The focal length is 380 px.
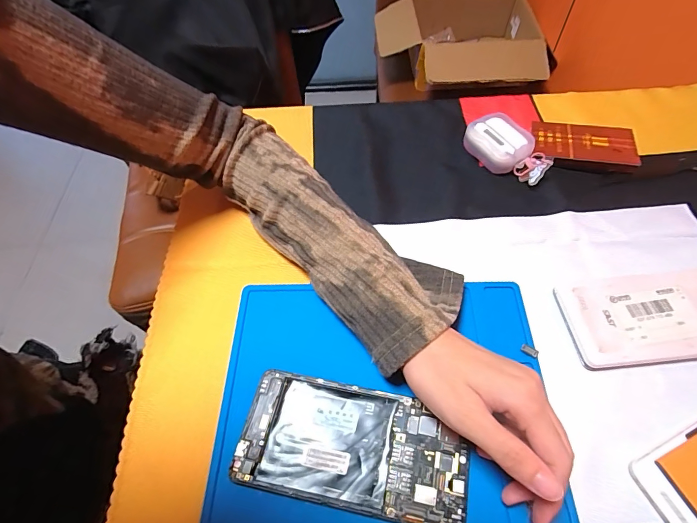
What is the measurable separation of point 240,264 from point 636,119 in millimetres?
490

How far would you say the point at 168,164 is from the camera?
1.022 ft

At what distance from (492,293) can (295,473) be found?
19.9cm

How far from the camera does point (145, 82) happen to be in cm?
26.8

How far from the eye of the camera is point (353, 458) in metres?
0.246

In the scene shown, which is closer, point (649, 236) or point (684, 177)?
point (649, 236)

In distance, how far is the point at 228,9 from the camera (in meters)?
0.662

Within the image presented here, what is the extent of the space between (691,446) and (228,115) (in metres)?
0.421

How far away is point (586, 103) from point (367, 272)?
0.391 metres

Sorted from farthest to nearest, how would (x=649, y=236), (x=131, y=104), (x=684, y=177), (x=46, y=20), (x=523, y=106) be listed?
(x=523, y=106)
(x=684, y=177)
(x=649, y=236)
(x=131, y=104)
(x=46, y=20)

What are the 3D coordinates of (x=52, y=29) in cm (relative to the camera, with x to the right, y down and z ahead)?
(-16.2, -12.7, 21.9)

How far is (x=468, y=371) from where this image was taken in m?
0.221

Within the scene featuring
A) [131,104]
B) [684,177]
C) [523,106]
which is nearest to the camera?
[131,104]

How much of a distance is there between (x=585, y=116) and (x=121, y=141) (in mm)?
495

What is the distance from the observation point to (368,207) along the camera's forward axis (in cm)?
36.6

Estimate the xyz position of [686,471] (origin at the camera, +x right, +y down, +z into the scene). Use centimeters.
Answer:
(21.7, 13.5, 23.1)

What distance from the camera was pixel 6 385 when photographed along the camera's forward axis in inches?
13.47

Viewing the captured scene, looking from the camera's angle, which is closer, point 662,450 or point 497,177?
point 662,450

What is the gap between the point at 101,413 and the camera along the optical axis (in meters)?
0.379

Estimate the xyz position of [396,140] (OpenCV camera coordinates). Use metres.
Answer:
(0.053, -0.132, 0.416)

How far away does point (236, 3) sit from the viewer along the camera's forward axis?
665 millimetres

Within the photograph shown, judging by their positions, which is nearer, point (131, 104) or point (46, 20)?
point (46, 20)

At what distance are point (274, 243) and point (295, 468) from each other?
17.3 cm
